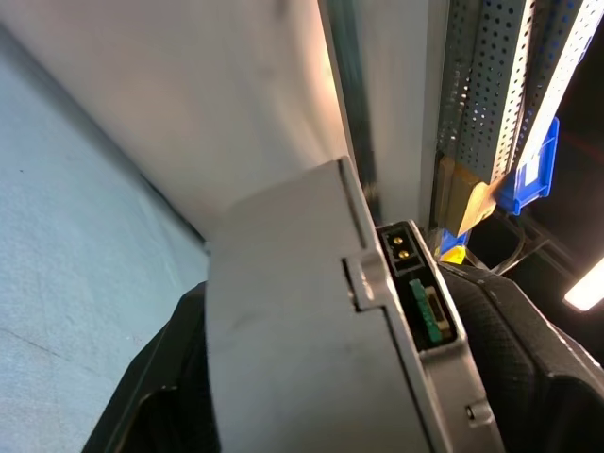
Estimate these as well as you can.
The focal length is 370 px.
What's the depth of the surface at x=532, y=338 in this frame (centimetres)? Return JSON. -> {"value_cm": 6.1}
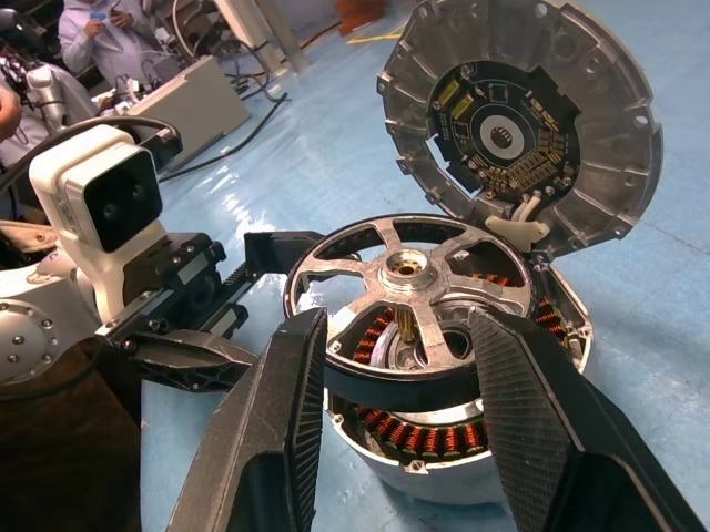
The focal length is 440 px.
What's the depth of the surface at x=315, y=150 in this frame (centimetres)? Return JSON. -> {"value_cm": 47.2}
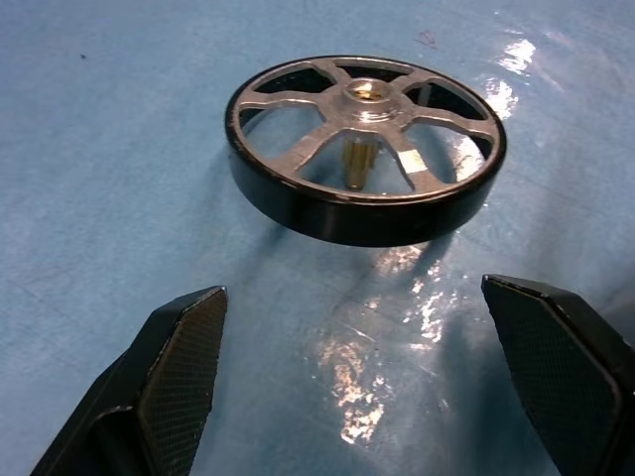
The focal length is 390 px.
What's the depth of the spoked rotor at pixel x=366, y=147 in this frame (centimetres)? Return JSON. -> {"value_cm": 12.9}
